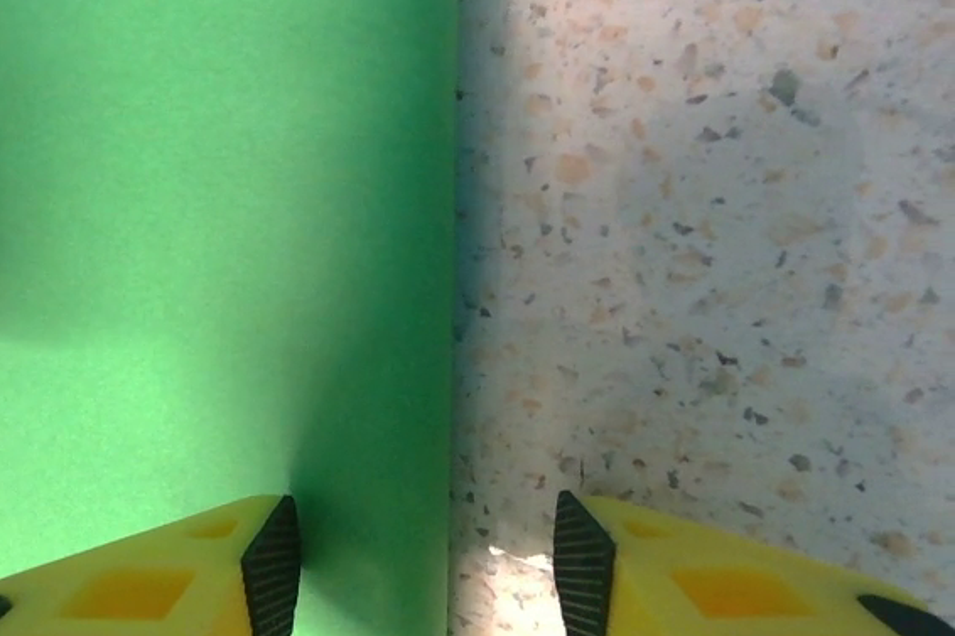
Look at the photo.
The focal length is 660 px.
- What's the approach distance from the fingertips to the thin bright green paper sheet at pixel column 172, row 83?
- 3.5 centimetres
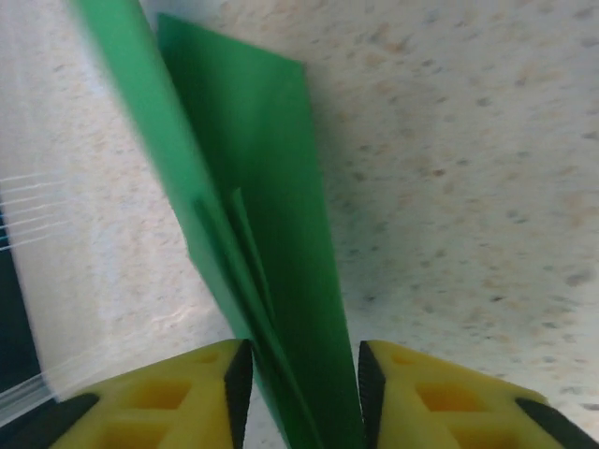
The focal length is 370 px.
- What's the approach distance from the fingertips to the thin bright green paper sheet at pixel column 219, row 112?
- 8.4 centimetres
